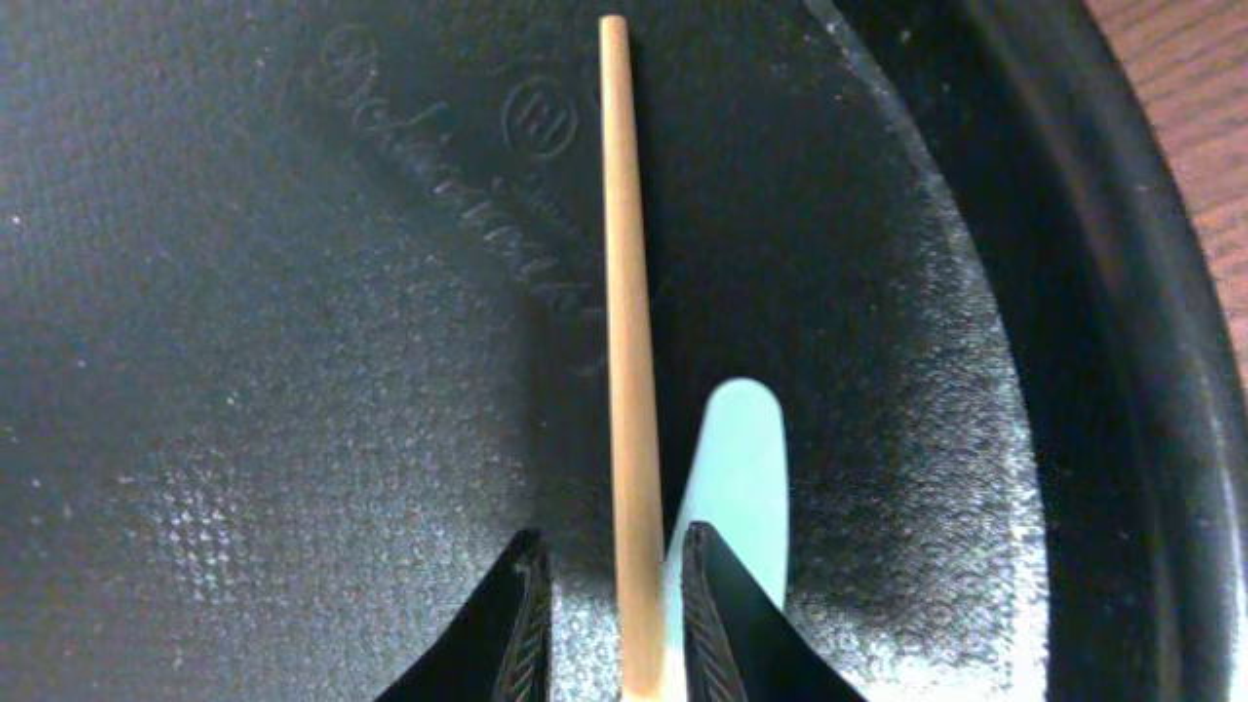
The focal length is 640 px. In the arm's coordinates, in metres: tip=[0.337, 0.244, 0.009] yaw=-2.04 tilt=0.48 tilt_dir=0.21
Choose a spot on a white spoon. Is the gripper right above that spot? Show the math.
White spoon: at (736, 488)
Where the gripper would land: (622, 573)
Error right in the picture ≈ 0.016 m
Error up in the picture ≈ 0.013 m
Picture right, in the arm's axes = (cos(yaw), sin(yaw)) = (cos(-2.04), sin(-2.04)) = (-0.452, -0.892)
Picture up, in the arm's axes = (-sin(yaw), cos(yaw)) = (0.892, -0.452)
Move = error right × picture right + error up × picture up = 0.016 × (-0.452, -0.892) + 0.013 × (0.892, -0.452) = (0.004, -0.020) m
New position = tip + move = (0.337, 0.244) + (0.004, -0.020) = (0.341, 0.224) m
Distance to move = √(0.004² + (-0.020)²) = 0.02040 m
Lined up (within 0.02 m)? 0.02040 ≥ 0.02, so no
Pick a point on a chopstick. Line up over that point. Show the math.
Chopstick: at (626, 330)
Where the gripper would land: (622, 573)
Error right in the picture ≈ -0.001 m
Error up in the picture ≈ 0.038 m
Picture right, in the arm's axes = (cos(yaw), sin(yaw)) = (cos(-2.04), sin(-2.04)) = (-0.452, -0.892)
Picture up, in the arm's axes = (-sin(yaw), cos(yaw)) = (0.892, -0.452)
Move = error right × picture right + error up × picture up = -0.001 × (-0.452, -0.892) + 0.038 × (0.892, -0.452) = (0.034, -0.016) m
New position = tip + move = (0.337, 0.244) + (0.034, -0.016) = (0.371, 0.228) m
Distance to move = √(0.034² + (-0.016)²) = 0.038 m
Already lined up (within 0.02 m)? 0.038 ≥ 0.02, so no
